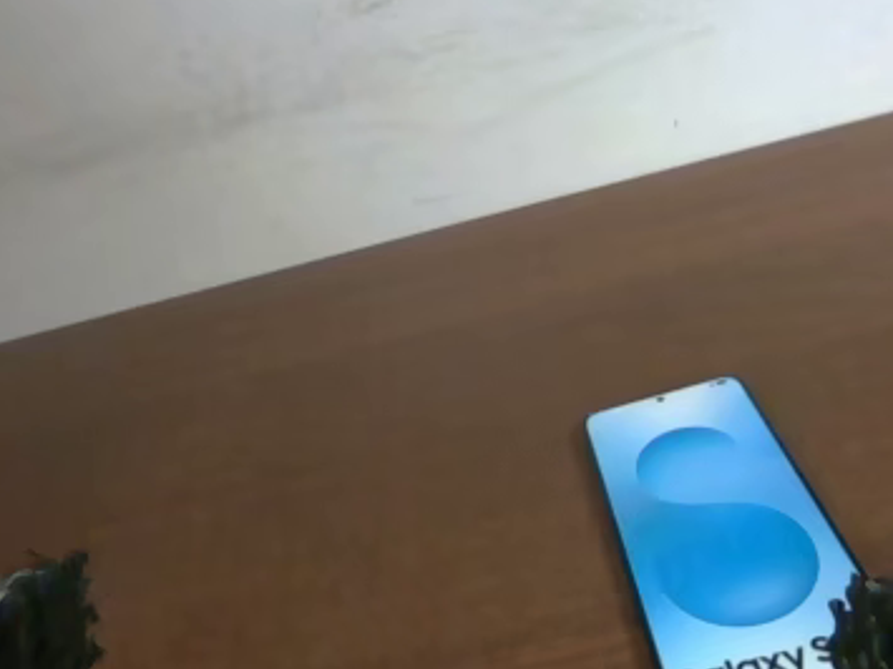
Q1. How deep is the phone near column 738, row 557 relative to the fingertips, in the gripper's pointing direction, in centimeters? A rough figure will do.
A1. ~15 centimeters

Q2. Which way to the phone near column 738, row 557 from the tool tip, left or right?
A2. right

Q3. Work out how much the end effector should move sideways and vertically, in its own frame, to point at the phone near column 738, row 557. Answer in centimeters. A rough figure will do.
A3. 9 centimeters to the right / 13 centimeters down

